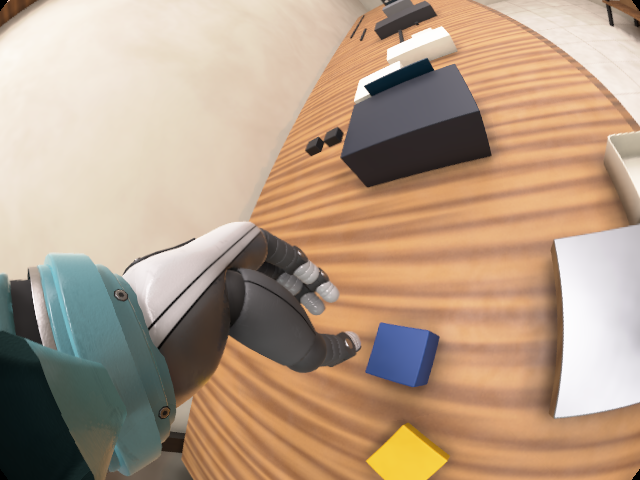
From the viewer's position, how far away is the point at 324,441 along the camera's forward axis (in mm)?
250

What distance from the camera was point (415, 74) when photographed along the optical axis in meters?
0.359

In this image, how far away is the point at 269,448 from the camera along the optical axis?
0.291m

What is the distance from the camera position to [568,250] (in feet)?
0.452

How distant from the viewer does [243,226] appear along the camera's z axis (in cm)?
11.8

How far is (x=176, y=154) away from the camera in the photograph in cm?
62.5

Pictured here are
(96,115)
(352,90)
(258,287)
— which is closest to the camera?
(258,287)

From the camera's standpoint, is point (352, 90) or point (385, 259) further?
point (352, 90)

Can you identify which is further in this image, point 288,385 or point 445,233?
point 288,385

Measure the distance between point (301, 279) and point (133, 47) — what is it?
1.028m

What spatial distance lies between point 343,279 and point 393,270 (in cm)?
8.8

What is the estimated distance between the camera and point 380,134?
345 mm

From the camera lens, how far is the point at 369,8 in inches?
108.61

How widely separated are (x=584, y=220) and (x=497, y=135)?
203 millimetres

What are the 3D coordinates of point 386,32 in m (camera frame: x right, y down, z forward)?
(0.342, -1.067, 0.856)

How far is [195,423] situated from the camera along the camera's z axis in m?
0.448

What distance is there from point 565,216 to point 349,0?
4092 mm

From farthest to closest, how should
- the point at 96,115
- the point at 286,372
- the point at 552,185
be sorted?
1. the point at 96,115
2. the point at 286,372
3. the point at 552,185

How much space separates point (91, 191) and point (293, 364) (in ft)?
2.344

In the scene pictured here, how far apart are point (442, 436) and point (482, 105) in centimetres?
53.3

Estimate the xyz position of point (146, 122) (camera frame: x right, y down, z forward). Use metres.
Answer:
(-0.548, -0.371, 0.543)

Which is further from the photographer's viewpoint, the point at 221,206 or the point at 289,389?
the point at 221,206

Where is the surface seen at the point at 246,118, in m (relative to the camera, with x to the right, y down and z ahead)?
(-0.297, -0.491, 0.840)
